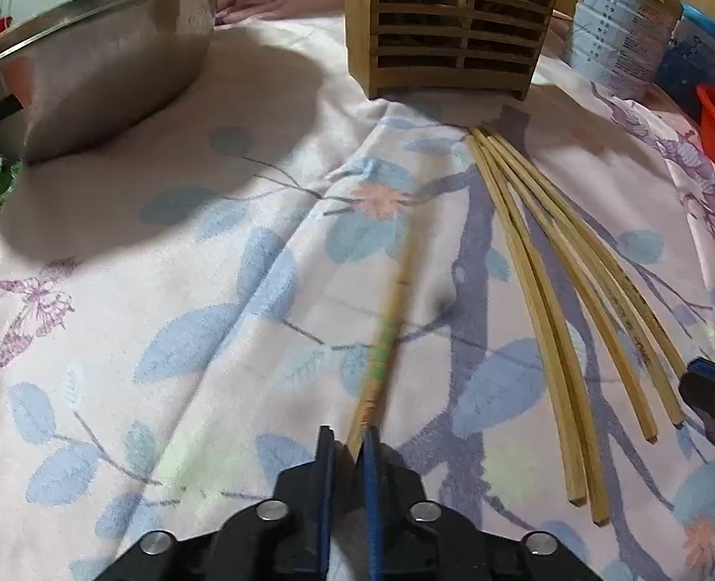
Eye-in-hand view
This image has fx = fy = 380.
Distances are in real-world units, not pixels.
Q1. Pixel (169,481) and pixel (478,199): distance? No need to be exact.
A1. Somewhere around 195 mm.

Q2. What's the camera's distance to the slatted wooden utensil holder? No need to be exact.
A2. The camera is 212 mm from the slatted wooden utensil holder.

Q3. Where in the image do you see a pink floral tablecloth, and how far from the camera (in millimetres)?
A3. (164,270), 160 mm

